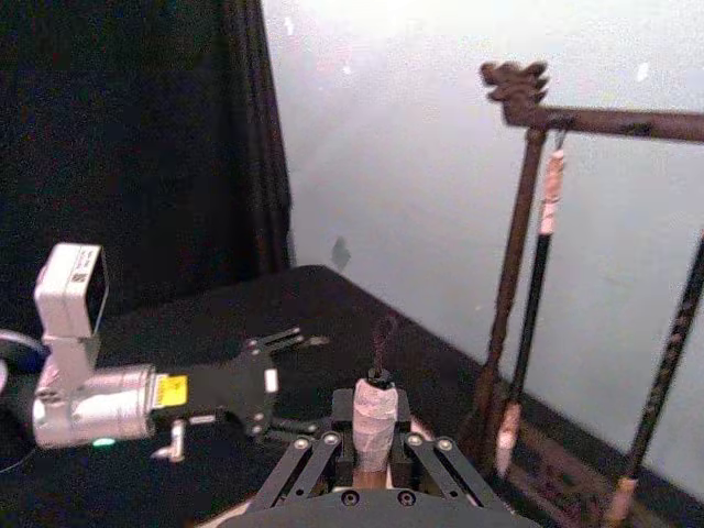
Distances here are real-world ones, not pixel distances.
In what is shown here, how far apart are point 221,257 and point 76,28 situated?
45.9cm

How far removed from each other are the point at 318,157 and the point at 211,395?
1.819 ft

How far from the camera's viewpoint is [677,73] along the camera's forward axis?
328 millimetres

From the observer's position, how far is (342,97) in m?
0.691

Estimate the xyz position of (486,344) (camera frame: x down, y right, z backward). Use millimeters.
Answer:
(107, 183, -576)

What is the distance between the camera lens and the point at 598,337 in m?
0.438

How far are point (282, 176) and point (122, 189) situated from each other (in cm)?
30.8

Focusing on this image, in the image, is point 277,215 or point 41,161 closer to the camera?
point 41,161

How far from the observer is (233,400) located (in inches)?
13.37

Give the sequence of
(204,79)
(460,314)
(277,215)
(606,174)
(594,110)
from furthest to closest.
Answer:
(277,215) > (204,79) > (460,314) > (606,174) > (594,110)

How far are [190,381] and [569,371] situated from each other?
0.395 metres

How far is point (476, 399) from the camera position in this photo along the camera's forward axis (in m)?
0.359

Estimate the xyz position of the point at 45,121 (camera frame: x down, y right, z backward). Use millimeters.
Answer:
(-224, -475, -670)

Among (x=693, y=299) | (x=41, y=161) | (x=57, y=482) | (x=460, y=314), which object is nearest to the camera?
(x=693, y=299)

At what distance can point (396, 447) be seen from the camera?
13.6 cm

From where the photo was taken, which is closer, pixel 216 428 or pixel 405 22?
pixel 216 428

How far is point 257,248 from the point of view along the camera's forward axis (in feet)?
3.117

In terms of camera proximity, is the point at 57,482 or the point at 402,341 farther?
the point at 402,341

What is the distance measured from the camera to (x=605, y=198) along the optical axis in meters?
0.396

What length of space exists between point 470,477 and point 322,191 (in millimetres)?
737

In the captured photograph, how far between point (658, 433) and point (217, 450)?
0.442m

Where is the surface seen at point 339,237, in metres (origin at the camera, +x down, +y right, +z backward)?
(-0.052, -0.019, -0.818)

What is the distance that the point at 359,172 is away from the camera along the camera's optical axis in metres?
0.710
